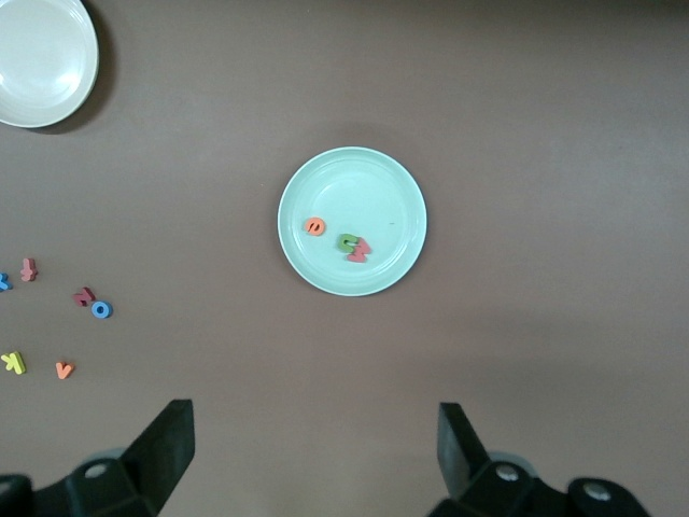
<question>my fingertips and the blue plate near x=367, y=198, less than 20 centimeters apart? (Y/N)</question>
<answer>N</answer>
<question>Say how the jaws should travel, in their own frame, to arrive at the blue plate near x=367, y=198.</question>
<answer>4.3 centimeters to the right, then 9.6 centimeters up, then 42.0 centimeters forward</answer>
